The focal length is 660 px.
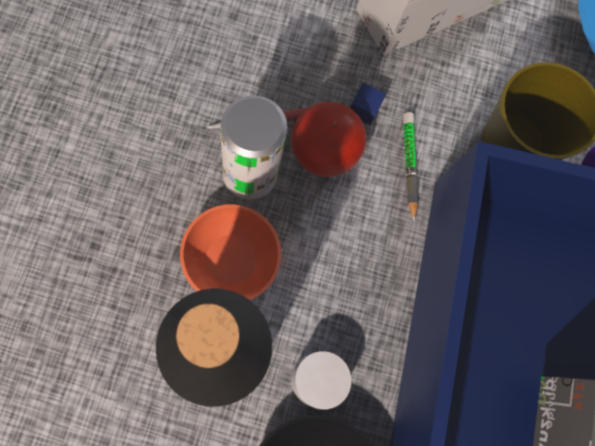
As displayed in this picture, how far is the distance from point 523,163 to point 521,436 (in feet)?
0.830

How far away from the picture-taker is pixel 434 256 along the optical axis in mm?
603

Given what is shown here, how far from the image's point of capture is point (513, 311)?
643mm

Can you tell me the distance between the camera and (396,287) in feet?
2.102

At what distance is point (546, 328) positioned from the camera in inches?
25.30

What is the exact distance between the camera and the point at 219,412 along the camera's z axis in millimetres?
599

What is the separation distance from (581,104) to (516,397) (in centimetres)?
27.7

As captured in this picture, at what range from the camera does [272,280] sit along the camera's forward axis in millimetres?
595

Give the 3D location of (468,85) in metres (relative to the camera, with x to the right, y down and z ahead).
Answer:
(0.177, -0.142, 0.697)

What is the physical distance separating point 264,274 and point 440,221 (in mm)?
168

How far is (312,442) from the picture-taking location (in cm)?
59.5

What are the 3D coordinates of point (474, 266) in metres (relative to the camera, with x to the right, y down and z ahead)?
(0.170, 0.042, 0.650)

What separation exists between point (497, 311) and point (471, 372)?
0.064 metres

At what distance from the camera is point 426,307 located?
23.35 inches

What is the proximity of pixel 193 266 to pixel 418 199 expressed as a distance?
0.751ft

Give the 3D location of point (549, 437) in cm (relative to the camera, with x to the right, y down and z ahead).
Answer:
(20.9, 17.9, 56.6)

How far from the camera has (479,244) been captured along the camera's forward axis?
25.80 inches
